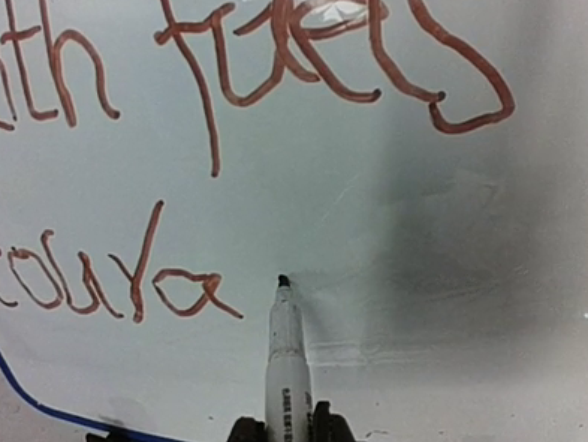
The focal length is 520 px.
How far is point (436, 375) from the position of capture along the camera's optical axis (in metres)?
0.152

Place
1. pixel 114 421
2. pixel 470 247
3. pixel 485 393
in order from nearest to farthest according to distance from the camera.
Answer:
pixel 470 247, pixel 485 393, pixel 114 421

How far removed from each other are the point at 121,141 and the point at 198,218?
0.029m

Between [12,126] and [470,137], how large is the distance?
0.422ft

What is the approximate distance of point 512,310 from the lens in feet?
0.440

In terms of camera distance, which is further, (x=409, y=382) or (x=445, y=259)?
(x=409, y=382)

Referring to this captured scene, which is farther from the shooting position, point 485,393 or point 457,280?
point 485,393

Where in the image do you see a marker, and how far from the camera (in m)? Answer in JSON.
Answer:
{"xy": [285, 367], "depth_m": 0.110}

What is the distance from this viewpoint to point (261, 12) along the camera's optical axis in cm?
10.6

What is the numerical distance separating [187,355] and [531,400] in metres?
0.117

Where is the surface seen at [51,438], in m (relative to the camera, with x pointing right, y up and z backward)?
(-0.130, -0.120, -0.244)

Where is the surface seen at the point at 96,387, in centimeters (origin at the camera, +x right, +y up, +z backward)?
(-8.2, -7.1, -19.8)

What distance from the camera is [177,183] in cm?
13.5

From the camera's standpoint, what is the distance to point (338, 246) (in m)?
0.134

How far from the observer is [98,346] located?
18.3cm

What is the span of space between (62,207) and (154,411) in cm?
9.6

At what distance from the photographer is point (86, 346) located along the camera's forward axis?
0.608 feet

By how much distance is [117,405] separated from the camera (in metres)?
0.203
